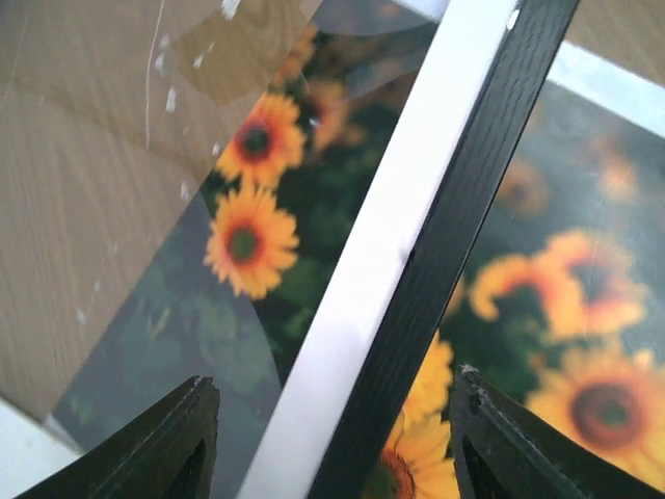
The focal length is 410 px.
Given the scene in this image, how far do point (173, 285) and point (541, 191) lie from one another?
173mm

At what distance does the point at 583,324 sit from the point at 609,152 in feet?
0.228

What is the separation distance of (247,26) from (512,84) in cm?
13.4

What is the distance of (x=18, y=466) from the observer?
19.8cm

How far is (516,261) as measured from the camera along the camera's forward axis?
16.5cm

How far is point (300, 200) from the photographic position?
189 millimetres

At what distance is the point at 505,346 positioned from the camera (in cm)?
16.3

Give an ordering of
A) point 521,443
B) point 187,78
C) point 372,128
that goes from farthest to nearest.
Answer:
point 187,78 > point 372,128 > point 521,443

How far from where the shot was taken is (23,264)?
22.5 cm

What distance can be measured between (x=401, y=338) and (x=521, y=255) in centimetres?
6.0

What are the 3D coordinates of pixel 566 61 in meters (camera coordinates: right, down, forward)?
(0.099, -0.080, 0.168)

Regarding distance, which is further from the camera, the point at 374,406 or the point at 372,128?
the point at 372,128

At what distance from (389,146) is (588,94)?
85mm

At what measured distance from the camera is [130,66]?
0.727ft

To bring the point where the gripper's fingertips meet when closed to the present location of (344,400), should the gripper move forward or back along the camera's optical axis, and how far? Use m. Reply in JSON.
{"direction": "forward", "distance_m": 0.064}

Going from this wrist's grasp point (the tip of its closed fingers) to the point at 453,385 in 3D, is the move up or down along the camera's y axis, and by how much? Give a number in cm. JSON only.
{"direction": "down", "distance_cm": 1.9}

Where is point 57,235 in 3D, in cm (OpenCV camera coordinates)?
(-15.0, -1.0, 22.1)

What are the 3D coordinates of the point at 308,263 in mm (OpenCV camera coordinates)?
(-10, 4, 185)

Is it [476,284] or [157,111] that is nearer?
[476,284]

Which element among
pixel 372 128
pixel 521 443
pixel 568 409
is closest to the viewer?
pixel 521 443

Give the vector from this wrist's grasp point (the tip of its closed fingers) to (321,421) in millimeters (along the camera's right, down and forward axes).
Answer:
(-4, 32, 65)

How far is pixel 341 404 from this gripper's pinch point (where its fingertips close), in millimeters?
68

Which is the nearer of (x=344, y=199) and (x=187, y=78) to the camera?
(x=344, y=199)

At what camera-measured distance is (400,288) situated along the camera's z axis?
158 mm

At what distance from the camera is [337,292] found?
164mm

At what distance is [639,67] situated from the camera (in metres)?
0.162

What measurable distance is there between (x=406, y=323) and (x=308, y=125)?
10.3cm
